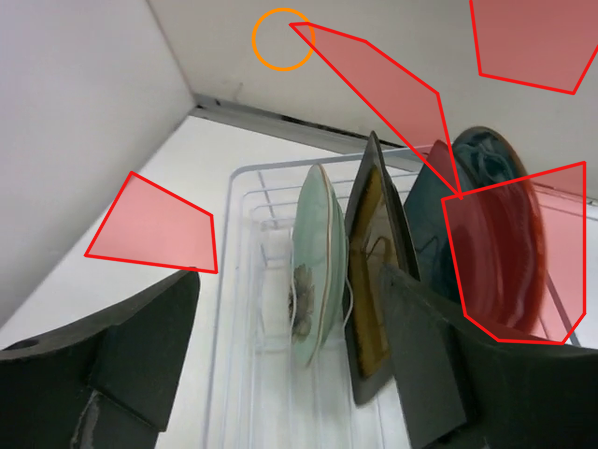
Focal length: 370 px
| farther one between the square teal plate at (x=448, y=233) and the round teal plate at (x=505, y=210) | The square teal plate |
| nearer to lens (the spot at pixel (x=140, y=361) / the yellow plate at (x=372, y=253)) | The spot at pixel (x=140, y=361) |
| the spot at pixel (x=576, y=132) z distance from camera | 43.7 centimeters |
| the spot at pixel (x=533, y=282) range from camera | 24.5 centimeters |
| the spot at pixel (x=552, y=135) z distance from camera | 45.3 centimeters |
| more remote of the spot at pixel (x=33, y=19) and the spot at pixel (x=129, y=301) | The spot at pixel (x=33, y=19) |
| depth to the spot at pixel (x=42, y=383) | 6.1 centimeters |
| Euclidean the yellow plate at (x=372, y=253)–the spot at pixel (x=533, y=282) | 13.0 centimeters |
